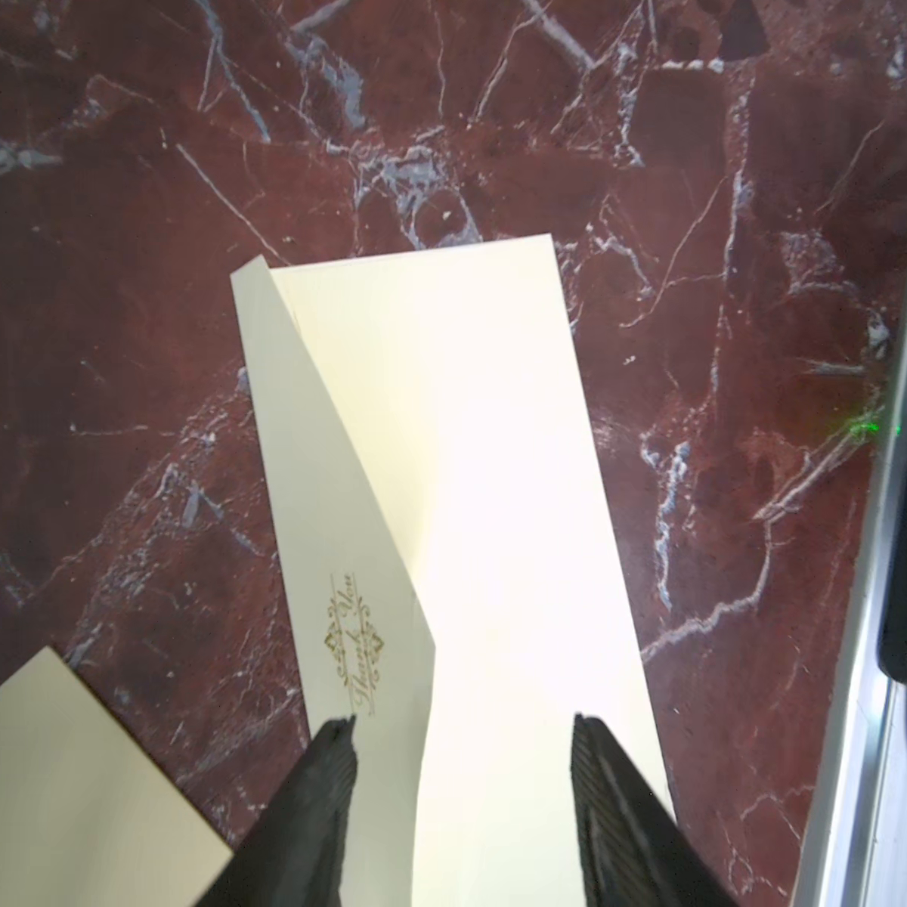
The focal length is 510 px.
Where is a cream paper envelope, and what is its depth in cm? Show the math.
Location: (409, 357)
Endpoints: (289, 607), (614, 543)
Apparent size = sqrt((614 - 289)^2 + (607 - 543)^2) = 331 px
Physical size: about 11.1 cm
Distance = focal length * physical size / apparent size = 510 * 11.1 / 331 = 17.1 cm
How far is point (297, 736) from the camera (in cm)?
15.7
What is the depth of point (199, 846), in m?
0.15
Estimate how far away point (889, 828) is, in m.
0.19
